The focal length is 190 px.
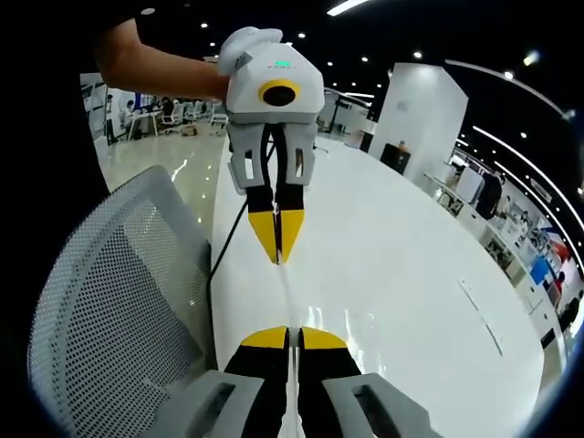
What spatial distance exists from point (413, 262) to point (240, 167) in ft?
1.444

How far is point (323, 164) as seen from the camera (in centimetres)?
84.9

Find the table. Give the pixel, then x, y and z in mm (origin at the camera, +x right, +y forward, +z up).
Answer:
[392,274], at (207, 354, -84)

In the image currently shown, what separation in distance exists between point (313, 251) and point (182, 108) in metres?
5.536

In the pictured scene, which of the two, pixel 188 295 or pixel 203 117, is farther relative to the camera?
pixel 203 117

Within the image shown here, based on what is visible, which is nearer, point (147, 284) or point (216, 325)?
point (147, 284)

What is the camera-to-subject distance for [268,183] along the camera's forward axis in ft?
0.558

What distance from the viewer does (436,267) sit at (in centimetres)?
40.9

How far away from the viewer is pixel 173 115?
3.633 metres

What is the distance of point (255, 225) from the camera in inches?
6.48

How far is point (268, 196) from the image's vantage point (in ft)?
0.539

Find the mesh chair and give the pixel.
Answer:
(110, 311)

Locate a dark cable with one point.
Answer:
(224,251)

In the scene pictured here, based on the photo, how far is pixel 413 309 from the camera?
0.941ft

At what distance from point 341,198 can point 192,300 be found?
50.2cm

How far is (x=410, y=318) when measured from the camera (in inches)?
10.63

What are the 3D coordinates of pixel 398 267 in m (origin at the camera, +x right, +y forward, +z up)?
(0.231, 0.373, -0.075)

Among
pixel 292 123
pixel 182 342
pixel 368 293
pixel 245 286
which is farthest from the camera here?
pixel 368 293

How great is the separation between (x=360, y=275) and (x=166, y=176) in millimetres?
363

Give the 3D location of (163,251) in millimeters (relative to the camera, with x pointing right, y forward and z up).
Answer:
(-170, 213, -23)
